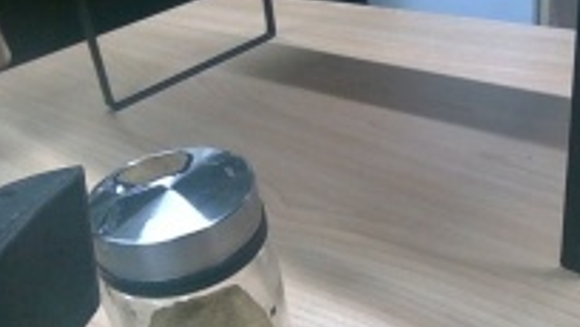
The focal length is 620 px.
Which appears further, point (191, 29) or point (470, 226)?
point (191, 29)

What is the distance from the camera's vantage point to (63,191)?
0.09 m

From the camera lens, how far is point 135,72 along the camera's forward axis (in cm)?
77.4

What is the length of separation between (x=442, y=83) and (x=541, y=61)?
113 mm

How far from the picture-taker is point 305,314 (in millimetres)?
357

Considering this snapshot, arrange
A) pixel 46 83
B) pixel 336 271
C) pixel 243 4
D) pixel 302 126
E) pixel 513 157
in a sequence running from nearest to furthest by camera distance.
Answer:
pixel 336 271 → pixel 513 157 → pixel 302 126 → pixel 46 83 → pixel 243 4

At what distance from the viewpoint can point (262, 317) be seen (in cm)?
24.5

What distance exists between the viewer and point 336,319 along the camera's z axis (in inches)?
13.69

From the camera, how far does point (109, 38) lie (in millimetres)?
924

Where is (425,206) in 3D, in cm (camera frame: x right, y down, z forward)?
(9.6, 3.0, 43.1)

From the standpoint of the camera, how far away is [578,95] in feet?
0.97

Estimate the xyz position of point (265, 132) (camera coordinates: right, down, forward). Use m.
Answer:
(-0.021, -0.029, 0.573)

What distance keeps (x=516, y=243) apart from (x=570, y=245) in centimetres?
4.2

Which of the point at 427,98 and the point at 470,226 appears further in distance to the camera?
the point at 427,98

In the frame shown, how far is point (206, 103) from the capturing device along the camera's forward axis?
0.65 metres

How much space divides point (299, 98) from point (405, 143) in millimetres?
152

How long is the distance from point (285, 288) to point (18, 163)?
33.5 centimetres

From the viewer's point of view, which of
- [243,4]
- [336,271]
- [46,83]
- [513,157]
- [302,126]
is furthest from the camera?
[243,4]

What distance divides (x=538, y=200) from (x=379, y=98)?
222 mm

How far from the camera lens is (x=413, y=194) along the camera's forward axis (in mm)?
445

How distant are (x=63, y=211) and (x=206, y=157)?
0.17 metres

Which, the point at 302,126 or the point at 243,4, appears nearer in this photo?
the point at 302,126

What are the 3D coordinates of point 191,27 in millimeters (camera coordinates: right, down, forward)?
(-142, -201, 918)
